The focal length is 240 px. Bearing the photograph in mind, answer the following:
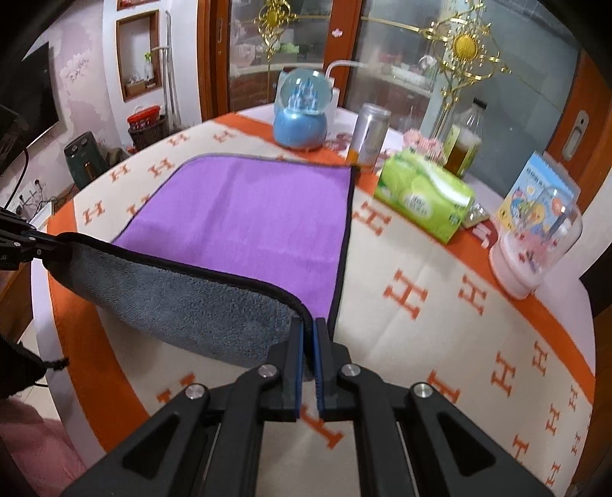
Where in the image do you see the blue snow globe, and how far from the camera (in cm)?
(300,122), 34.5 cm

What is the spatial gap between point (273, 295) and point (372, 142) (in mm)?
313

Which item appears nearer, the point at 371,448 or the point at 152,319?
the point at 371,448

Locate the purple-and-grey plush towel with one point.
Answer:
[249,218]

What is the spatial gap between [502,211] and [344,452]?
518 millimetres

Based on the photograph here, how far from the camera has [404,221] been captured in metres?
0.31

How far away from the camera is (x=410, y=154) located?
301 millimetres

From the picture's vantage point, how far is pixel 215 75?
853mm

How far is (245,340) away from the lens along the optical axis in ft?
0.46

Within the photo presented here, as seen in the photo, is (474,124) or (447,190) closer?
(447,190)

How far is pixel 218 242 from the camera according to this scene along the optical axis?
24.7cm

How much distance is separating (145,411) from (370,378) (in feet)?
0.65

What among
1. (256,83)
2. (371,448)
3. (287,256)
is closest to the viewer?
(371,448)

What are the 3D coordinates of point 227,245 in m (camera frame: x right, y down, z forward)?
(-0.087, -0.019, 0.246)

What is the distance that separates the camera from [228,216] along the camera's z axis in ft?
0.89

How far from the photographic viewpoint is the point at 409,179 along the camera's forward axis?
0.28m

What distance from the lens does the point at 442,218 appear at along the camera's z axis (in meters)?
0.27

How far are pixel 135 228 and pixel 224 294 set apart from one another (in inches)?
8.29

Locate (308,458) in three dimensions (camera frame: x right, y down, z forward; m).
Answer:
(0.001, 0.155, 0.138)
